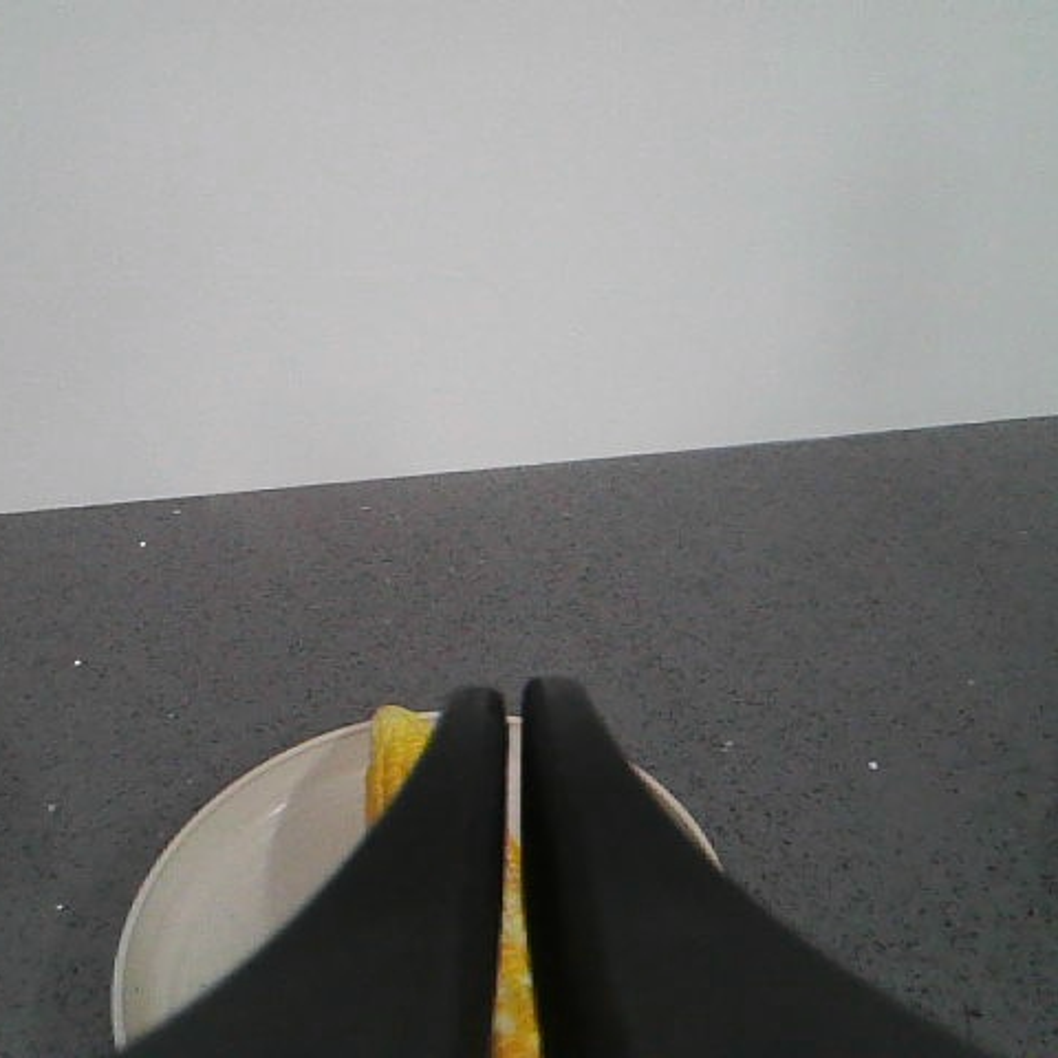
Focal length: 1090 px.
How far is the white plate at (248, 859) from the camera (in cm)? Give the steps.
Actual size ≈ 13.1 cm
Edges: (112, 997), (369, 739)
Size in the image = √((369 - 112)² + (997 - 739)²) = 364 px
Distance = focal length · actual size / size in the image = 1090 · 13.1 / 364 = 39.2 cm
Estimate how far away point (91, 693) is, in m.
0.502
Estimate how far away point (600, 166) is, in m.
0.613
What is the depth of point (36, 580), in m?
0.585
